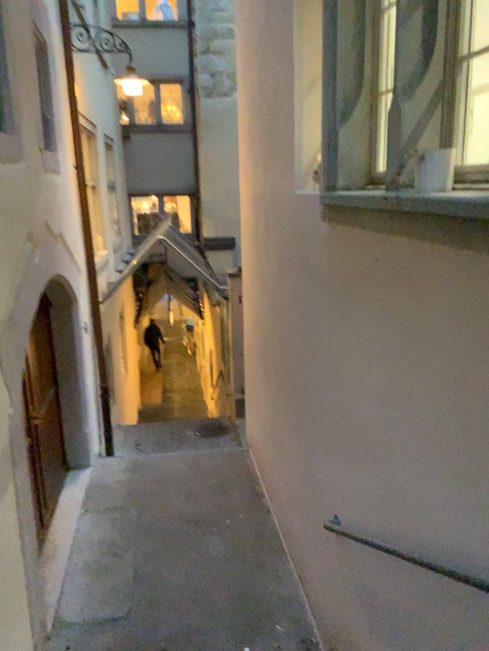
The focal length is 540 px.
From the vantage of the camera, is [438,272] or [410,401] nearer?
[438,272]

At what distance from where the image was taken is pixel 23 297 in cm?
297

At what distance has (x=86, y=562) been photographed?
421 centimetres

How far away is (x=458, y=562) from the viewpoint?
164 cm

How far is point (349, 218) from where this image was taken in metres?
2.50

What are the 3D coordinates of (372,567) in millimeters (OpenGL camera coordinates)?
(578, -1121, -2432)

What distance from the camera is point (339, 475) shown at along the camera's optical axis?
2873 mm

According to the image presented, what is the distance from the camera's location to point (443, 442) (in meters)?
1.69

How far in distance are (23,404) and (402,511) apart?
6.86 ft

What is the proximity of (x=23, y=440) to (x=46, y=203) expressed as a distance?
177cm

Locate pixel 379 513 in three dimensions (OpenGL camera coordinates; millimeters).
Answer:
(581, -835, -2307)

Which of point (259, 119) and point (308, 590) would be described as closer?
point (308, 590)

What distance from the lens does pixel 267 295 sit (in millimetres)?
4492

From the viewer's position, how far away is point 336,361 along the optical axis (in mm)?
2801

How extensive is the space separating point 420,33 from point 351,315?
1.17 metres

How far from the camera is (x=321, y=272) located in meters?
2.97

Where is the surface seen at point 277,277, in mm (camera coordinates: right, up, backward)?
(259, 312, -4098)

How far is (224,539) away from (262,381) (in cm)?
138

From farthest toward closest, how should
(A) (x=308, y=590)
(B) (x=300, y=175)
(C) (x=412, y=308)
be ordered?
(A) (x=308, y=590), (B) (x=300, y=175), (C) (x=412, y=308)

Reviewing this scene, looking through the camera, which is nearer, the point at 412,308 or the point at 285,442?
the point at 412,308

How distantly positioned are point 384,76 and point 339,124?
30 cm

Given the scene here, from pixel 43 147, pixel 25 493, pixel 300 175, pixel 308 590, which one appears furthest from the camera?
pixel 43 147

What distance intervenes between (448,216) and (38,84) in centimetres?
334
